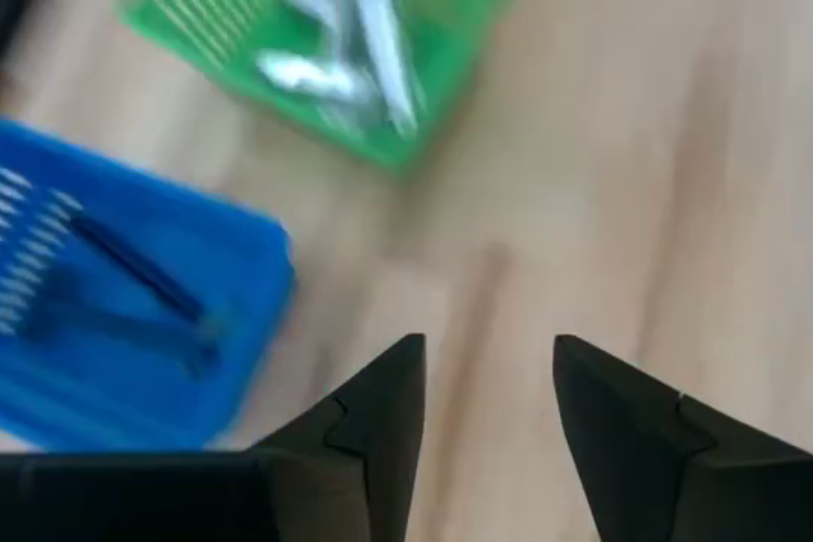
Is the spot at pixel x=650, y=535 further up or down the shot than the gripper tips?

down

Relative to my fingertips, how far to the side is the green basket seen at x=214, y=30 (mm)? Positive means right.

-135

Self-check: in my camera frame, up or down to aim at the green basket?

up

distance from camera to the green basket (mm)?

256

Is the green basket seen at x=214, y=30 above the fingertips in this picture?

yes

